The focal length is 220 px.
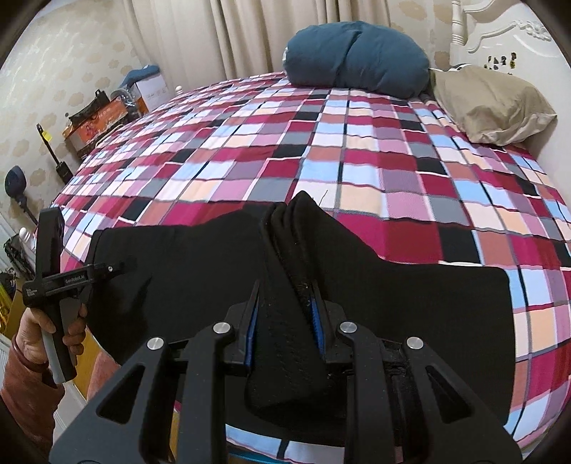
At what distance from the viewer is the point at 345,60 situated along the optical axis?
1.863 ft

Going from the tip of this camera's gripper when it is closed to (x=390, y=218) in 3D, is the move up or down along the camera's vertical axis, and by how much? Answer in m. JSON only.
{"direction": "up", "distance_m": 0.051}

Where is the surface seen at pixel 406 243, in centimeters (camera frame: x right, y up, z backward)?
(14.8, -1.7, -24.0)

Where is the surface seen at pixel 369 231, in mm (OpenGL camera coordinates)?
(106, -2, -262)

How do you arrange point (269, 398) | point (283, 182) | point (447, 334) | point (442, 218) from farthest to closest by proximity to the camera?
1. point (283, 182)
2. point (442, 218)
3. point (447, 334)
4. point (269, 398)

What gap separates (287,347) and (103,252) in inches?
15.34

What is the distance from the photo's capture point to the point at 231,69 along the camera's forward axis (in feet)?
4.33

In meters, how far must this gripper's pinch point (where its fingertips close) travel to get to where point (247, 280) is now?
0.10

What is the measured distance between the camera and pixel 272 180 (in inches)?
14.14

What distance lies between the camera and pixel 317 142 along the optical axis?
1.400 ft

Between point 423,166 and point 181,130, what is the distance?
2.332 ft

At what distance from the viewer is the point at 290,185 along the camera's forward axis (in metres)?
0.34

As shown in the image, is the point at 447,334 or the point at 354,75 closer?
the point at 447,334

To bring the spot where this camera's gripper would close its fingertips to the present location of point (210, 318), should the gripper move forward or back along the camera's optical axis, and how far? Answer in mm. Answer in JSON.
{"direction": "forward", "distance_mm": 74}

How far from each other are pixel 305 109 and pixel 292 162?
11.41 inches

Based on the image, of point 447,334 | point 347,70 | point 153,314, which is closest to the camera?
point 447,334

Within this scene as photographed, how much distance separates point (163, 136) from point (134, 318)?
2.156ft

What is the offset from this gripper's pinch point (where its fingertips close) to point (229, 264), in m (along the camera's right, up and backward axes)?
(-0.064, -0.002, -0.109)

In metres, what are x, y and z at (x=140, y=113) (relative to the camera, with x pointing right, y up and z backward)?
(-1.394, 1.113, -1.532)

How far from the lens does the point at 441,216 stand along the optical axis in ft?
0.83

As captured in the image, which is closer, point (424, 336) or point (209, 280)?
point (424, 336)

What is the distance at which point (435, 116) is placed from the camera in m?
0.47

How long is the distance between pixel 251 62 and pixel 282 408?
6.007ft

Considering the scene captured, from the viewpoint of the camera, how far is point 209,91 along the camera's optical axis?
1.03 meters

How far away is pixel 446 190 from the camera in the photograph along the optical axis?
287 millimetres

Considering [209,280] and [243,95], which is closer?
[209,280]

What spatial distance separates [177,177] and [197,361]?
44.4 centimetres
